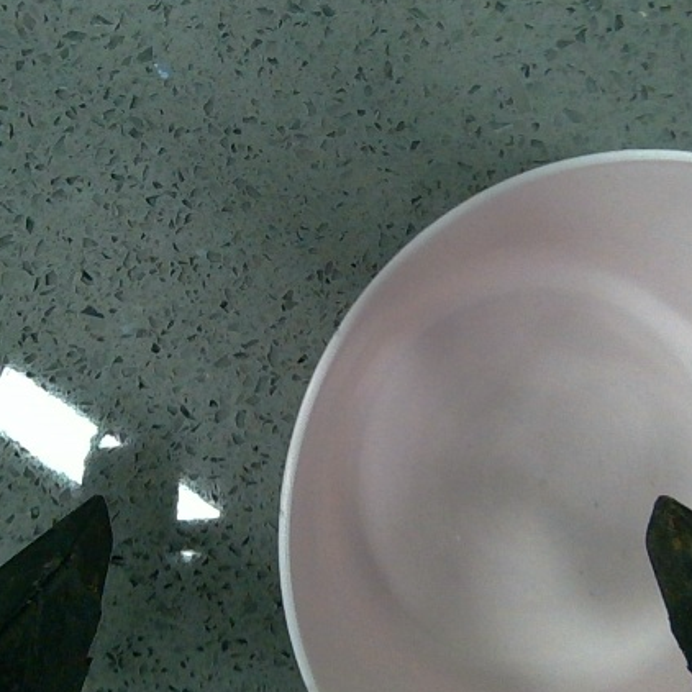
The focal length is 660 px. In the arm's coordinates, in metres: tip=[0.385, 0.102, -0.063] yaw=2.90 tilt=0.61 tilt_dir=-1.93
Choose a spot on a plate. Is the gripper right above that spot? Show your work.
Plate: at (605, 335)
Spot straight below the gripper: (339, 491)
Error right in the picture ≈ 0.059 m
Error up in the picture ≈ 0.033 m
Picture right, in the arm's axes = (cos(yaw), sin(yaw)) = (cos(2.90), sin(2.90)) = (-0.971, 0.239)
Picture up, in the arm's axes = (-sin(yaw), cos(yaw)) = (-0.239, -0.971)
Move = error right × picture right + error up × picture up = 0.059 × (-0.971, 0.239) + 0.033 × (-0.239, -0.971) = (-0.065, -0.018) m
Target = tip + move = (0.385, 0.102) + (-0.065, -0.018) = (0.320, 0.084) m
Length of the move = √((-0.065)² + (-0.018)²) = 0.067 m
Lined up (within 0.02 m)? 0.067 ≥ 0.02, so no
